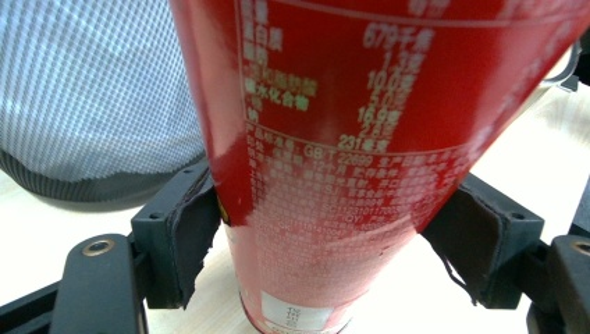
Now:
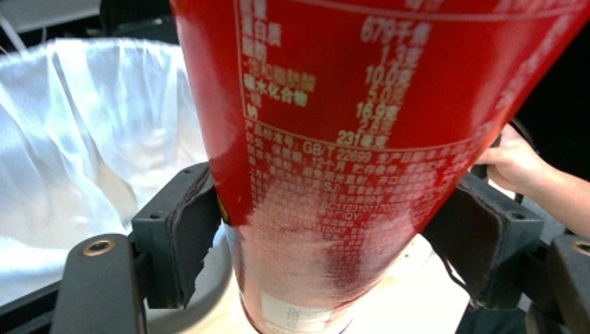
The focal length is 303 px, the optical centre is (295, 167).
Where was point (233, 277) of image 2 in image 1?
hidden
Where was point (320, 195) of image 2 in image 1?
moved
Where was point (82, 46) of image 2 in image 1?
out of view
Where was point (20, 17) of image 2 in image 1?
out of view
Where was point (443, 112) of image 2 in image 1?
on the gripper
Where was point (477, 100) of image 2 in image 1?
on the gripper
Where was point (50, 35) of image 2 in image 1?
out of view
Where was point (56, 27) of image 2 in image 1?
out of view
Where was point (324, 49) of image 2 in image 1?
on the gripper
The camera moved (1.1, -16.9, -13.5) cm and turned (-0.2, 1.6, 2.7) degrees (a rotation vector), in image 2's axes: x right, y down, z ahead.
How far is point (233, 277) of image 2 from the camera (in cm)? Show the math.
In image 1: hidden, so can't triangulate
Depth by eye ≈ 42.3 cm
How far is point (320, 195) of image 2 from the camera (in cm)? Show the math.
In image 1: it moved, so can't triangulate
Depth by eye ≈ 5.6 cm
